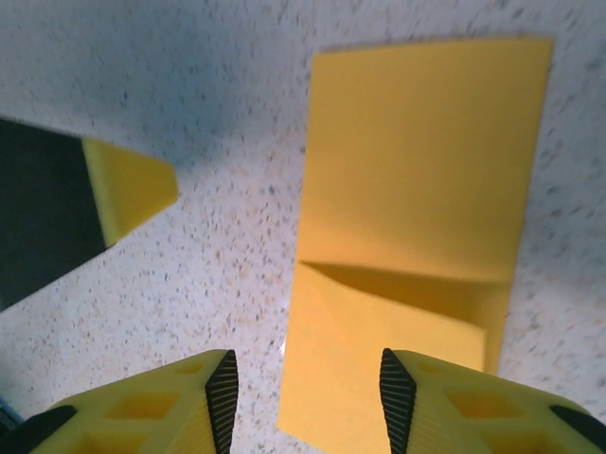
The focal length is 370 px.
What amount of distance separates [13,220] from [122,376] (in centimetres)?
19.6

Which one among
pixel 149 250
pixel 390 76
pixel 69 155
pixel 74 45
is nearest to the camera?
pixel 69 155

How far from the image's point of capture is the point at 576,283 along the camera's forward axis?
0.130 meters

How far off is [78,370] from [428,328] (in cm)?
27.8

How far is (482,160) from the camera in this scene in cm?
14.2

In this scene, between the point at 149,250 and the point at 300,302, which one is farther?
the point at 149,250

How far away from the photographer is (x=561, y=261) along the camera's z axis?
131mm

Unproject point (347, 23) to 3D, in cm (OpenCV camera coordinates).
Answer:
(2.0, -9.4, 16.7)

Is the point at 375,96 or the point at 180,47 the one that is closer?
the point at 375,96

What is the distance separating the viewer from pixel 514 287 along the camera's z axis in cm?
13.9

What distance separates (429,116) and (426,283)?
69 millimetres

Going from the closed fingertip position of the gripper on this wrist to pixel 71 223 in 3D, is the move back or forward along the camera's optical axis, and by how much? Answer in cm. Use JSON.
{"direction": "forward", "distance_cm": 1.9}

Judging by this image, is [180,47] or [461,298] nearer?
[461,298]

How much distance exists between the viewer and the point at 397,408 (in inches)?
3.22

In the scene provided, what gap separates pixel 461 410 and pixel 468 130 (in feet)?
0.360

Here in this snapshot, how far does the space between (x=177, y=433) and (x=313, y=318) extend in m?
0.129

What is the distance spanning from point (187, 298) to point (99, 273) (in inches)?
3.55

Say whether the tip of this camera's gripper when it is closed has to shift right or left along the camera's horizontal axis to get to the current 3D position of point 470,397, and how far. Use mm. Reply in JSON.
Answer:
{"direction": "right", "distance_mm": 30}

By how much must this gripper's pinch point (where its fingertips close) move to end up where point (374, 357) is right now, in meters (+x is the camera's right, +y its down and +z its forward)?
(0.030, 0.023, 0.075)

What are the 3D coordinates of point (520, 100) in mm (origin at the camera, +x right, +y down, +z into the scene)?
(80, -48, 135)

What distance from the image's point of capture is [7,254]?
105 mm

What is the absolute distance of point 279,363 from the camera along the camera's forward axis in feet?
0.638

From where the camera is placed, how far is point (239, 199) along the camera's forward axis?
20.3 centimetres

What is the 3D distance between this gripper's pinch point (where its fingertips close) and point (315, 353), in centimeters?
9.4

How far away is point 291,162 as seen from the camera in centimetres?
18.5

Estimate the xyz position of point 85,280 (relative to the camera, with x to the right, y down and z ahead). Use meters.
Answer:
(-0.166, 0.038, 0.280)

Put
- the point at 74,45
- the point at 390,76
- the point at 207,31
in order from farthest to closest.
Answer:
the point at 74,45, the point at 207,31, the point at 390,76
